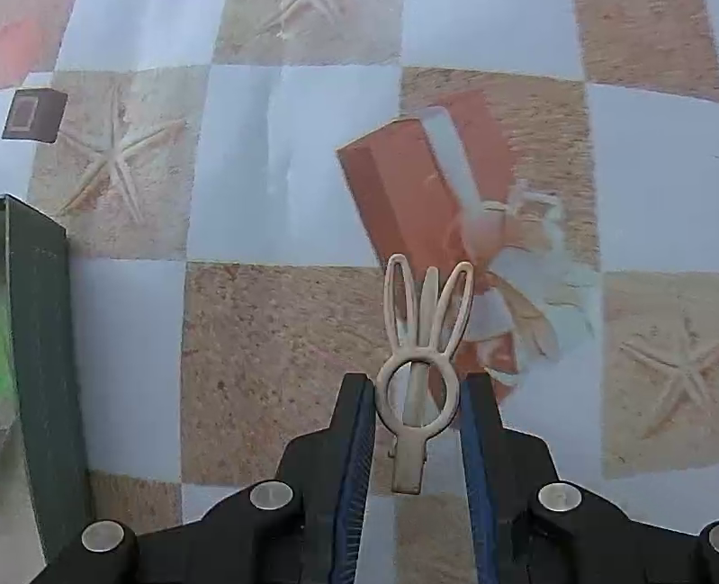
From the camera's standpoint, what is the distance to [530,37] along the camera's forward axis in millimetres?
172

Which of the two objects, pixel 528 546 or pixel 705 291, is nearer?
pixel 528 546

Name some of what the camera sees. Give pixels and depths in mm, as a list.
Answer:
- green jewelry box [39, 299]: 140 mm
- cream rabbit-ear hair clip [419, 363]: 133 mm

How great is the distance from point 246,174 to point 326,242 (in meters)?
0.033

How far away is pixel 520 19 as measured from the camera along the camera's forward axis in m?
0.173

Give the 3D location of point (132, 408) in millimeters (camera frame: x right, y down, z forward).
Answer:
(-69, 36, 157)

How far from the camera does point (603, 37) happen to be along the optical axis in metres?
0.172

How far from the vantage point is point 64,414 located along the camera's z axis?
146 millimetres

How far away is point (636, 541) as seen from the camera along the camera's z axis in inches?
2.63

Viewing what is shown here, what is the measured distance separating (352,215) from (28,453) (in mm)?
114

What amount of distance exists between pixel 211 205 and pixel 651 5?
180 millimetres

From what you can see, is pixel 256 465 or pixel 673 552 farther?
pixel 256 465

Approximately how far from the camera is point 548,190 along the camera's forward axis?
165 mm

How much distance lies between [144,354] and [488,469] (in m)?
0.112

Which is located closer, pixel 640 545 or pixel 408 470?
pixel 640 545

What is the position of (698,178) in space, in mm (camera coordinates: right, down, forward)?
(118, -38, 166)

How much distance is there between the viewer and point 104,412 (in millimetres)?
157

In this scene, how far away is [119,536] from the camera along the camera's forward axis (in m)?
0.073
